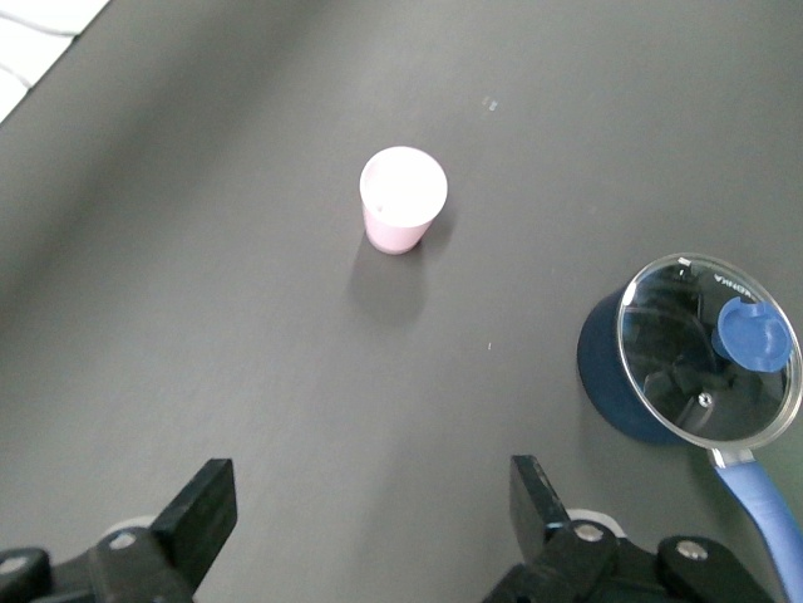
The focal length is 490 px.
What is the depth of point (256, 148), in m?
0.51
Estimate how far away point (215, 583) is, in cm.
38.7
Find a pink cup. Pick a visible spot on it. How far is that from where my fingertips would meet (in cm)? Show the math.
Where the fingertips would meet: pixel (375, 490), depth ~ 16.4 cm
Pink cup: pixel (403, 182), depth ~ 44.3 cm
Ahead = object depth - fingertip depth = 44.3 - 16.4 = 27.9 cm
Right of the fingertips ~ 0.8 cm
Down from the fingertips ~ -17.5 cm
Straight-line distance = sqrt(ahead**2 + right**2 + down**2) = sqrt(27.9**2 + 0.8**2 + (-17.5)**2) = 32.9 cm
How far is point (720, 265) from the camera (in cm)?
43.8
